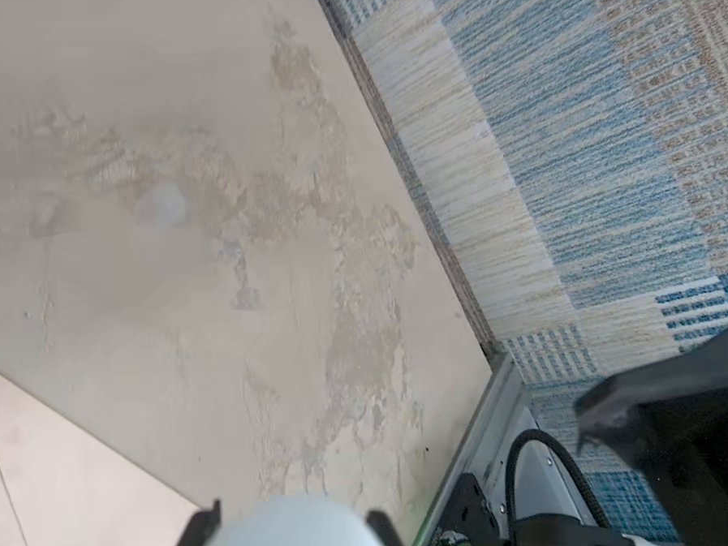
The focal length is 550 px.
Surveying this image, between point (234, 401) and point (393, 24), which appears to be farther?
point (393, 24)

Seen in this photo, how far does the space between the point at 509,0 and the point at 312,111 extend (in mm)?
250

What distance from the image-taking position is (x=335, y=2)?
69.7cm

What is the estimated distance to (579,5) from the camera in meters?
0.581

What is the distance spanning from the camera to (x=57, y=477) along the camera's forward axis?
277 mm

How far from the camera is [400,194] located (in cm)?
65.9

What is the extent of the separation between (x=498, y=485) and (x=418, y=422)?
0.151 m

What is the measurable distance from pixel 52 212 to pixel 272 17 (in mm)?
337

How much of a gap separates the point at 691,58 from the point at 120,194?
0.539m

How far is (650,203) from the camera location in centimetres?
62.3

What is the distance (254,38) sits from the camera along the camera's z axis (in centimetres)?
51.4

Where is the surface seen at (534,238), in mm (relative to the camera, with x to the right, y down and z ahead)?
(199, -43, 695)

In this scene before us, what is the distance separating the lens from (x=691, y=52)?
556mm

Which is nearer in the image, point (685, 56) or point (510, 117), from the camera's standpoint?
point (685, 56)

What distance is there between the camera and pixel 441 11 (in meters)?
0.643

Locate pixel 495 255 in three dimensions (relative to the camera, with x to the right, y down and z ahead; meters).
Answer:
(0.161, -0.024, 0.726)

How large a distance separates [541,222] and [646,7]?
9.16 inches

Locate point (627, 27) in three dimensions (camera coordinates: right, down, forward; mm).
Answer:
(258, -232, 570)

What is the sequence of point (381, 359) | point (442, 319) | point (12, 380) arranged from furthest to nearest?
point (442, 319), point (381, 359), point (12, 380)

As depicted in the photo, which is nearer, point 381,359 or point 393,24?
point 381,359

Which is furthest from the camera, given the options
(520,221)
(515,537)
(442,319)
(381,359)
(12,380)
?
(520,221)

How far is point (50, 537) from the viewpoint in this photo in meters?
0.269

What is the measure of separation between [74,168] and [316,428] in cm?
25.8
